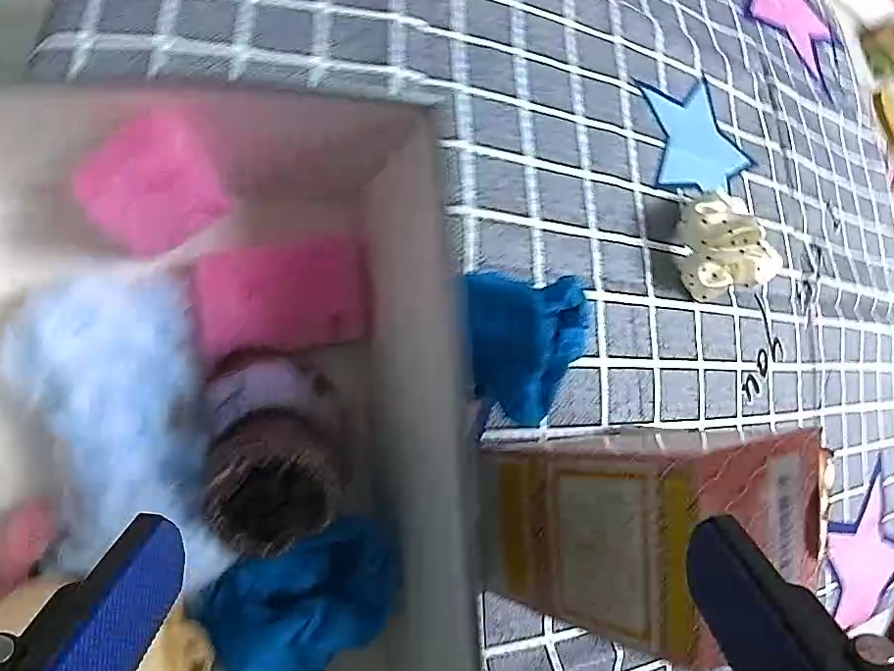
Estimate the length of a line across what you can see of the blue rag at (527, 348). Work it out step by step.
Real size ≈ 7.2 cm
Endpoints: (527, 281), (527, 427)
Size in pixels = 427 - 281 = 146 px
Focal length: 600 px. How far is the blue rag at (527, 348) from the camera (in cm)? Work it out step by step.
Distance = focal length × real size / size in pixels = 600 × 7.2 / 146 = 29.6 cm
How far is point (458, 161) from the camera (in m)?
0.340
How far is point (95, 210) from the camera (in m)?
0.194
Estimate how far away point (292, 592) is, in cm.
22.8
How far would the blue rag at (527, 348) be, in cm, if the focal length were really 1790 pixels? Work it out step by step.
Distance = focal length × real size / size in pixels = 1790 × 7.2 / 146 = 88.3 cm
